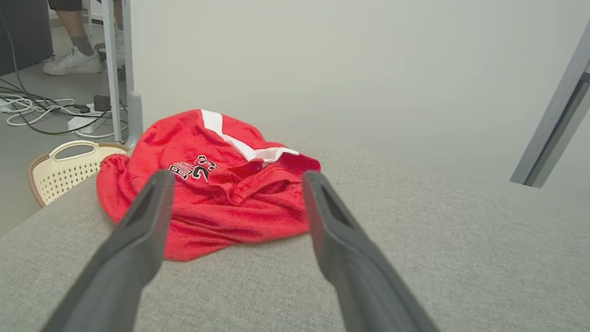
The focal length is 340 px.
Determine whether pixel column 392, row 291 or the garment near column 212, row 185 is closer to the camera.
pixel column 392, row 291
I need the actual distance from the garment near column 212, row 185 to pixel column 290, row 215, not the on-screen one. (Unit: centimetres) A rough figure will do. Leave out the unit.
8
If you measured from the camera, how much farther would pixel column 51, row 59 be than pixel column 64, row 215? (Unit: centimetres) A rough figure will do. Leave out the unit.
158
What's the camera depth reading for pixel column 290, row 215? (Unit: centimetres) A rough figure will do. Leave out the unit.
31
